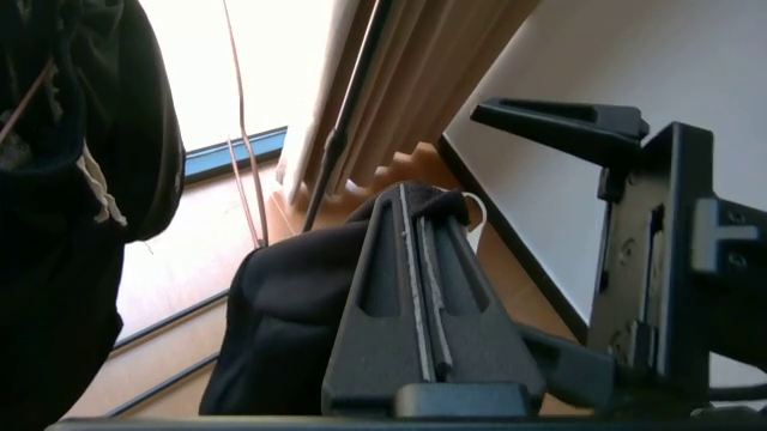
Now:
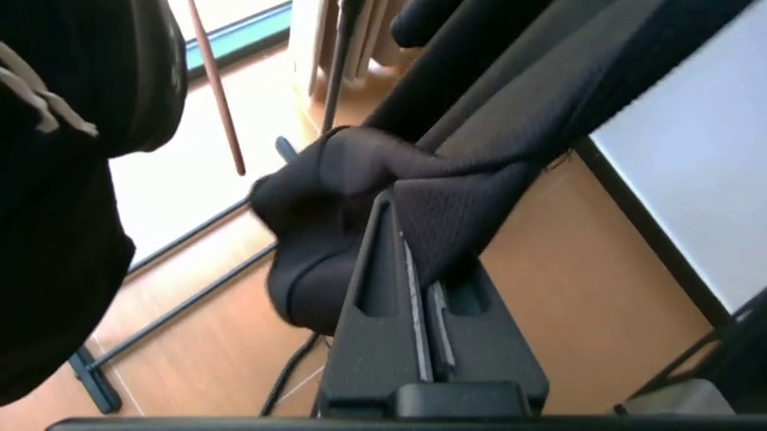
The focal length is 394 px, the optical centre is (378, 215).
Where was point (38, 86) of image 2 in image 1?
[105, 190]
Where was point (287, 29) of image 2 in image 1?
[278, 149]
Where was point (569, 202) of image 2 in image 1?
[522, 318]
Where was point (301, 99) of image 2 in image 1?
[283, 208]
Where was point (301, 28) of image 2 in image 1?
[291, 151]
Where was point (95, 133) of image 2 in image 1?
[125, 223]
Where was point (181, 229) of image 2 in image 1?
[150, 319]
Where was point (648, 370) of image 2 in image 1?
out of view
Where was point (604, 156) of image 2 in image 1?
[550, 277]
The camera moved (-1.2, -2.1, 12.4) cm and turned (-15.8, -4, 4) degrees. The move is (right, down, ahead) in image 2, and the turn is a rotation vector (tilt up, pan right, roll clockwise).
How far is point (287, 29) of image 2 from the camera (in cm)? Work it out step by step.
Match in image 1: (278, 149)
Lens distortion: small
Corrected for the turn = (278, 149) rotated by (15.8, 4, -4) degrees = (291, 38)
Shift in y = 38 - 29 = 9 px, too small to triangulate
Estimated depth ≈ 138.0 cm
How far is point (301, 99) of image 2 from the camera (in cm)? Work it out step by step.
Match in image 1: (283, 208)
Lens distortion: small
Corrected for the turn = (283, 208) rotated by (15.8, 4, -4) degrees = (304, 103)
Shift in y = 103 - 99 = 4 px, too small to triangulate
Estimated depth ≈ 137.6 cm
